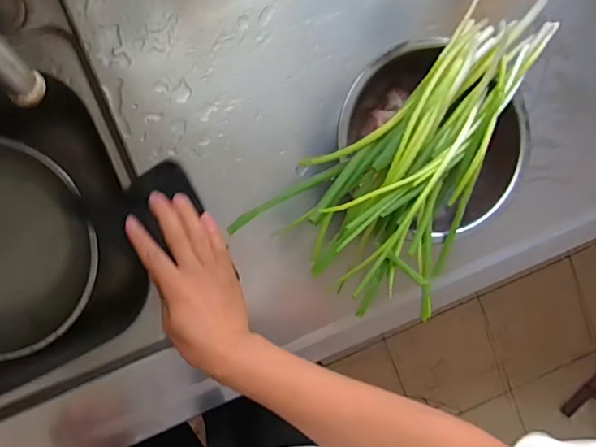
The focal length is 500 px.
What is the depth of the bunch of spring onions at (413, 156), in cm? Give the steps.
Opposite edges: (310, 256), (558, 27)
Real size ≈ 30.4 cm
Size in pixels = √((558 - 310)² + (256 - 27)²) = 338 px
Depth = focal length × real size / size in pixels = 500 × 30.4 / 338 = 45.0 cm
